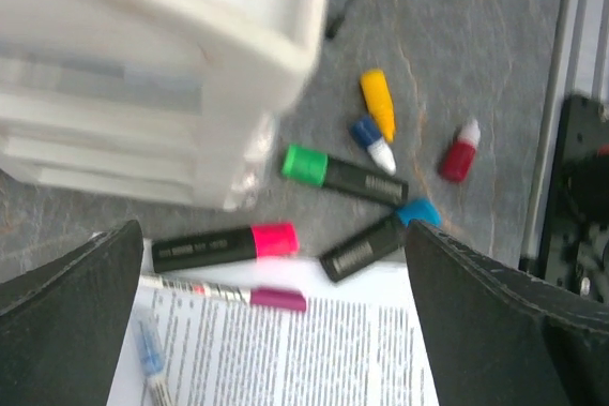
1. Sorting by position in the frame with the lowest in the image listed first, which of the yellow cap at (374, 86) or the blue-capped pen at (150, 348) comes first?
The blue-capped pen
2. If this photo were flipped horizontally, which side of the yellow cap at (374, 86) would the blue-capped pen at (150, 348) appear on, left or right?
Right
3. Would a person facing the camera see the yellow cap at (374, 86) to the right of the blue-capped pen at (150, 348)?
No
